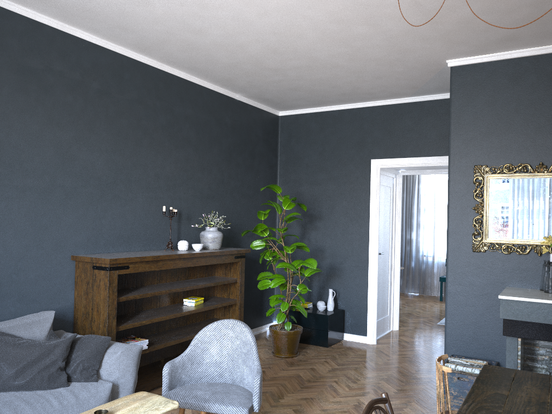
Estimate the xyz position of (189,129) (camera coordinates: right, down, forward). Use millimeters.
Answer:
(-918, -901, 5069)

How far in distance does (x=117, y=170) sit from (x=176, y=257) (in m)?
0.93

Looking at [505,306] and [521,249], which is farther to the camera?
[521,249]

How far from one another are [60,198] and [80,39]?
132 cm

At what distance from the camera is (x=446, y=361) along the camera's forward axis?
408 centimetres

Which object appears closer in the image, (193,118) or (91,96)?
(91,96)

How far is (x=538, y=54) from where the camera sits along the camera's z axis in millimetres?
4023

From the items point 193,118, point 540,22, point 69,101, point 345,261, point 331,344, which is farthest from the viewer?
point 345,261

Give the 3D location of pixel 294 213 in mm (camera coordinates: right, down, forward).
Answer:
(200, -10, 5297)

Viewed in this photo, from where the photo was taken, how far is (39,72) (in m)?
3.61

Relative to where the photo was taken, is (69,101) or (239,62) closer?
(69,101)

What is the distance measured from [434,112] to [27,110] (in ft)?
13.9

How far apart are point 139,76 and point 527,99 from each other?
3.45 metres

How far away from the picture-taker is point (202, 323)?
5.10 metres

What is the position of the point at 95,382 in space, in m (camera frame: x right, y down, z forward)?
(-1.17, 1.09, 3.10)

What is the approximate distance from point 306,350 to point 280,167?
2497 millimetres

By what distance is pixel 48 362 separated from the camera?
2944 mm

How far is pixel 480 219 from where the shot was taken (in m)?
4.21

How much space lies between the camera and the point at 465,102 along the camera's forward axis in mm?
4328

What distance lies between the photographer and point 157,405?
2.41 meters

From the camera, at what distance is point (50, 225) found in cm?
371

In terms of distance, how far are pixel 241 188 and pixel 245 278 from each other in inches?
44.6

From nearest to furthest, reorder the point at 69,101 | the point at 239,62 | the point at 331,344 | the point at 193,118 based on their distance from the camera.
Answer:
the point at 69,101, the point at 239,62, the point at 193,118, the point at 331,344
